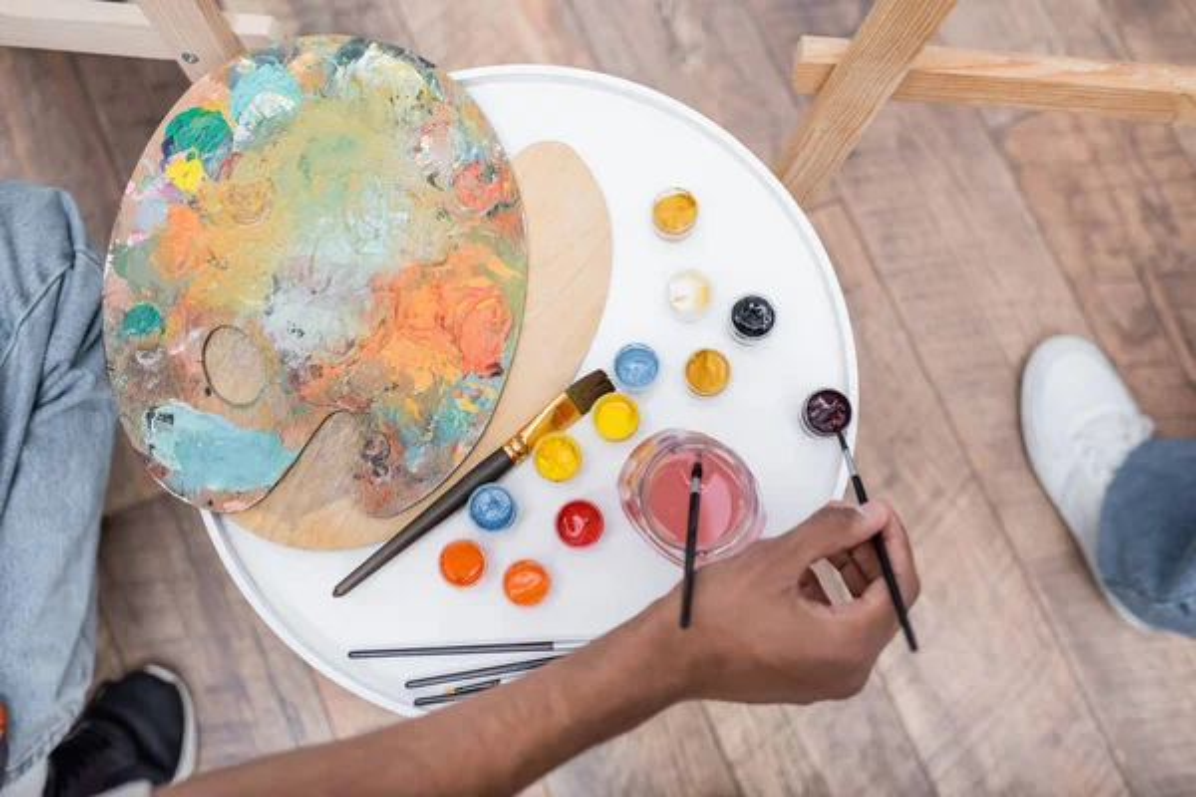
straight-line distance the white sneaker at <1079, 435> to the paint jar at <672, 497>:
52 centimetres.
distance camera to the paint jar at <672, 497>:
77 centimetres.
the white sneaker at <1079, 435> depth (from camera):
112 centimetres.
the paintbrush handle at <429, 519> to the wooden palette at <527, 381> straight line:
11 centimetres.
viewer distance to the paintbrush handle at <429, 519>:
77 centimetres.
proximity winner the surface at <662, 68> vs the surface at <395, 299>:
The surface at <395, 299>.
